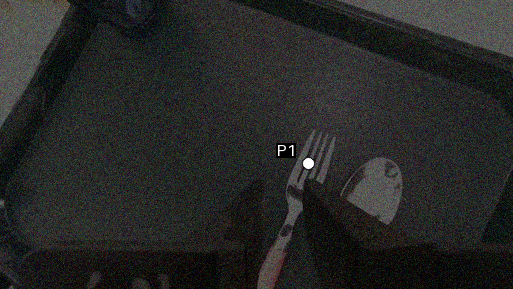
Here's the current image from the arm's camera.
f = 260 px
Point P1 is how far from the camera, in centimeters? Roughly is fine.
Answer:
22 cm
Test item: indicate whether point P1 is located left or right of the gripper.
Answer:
Right
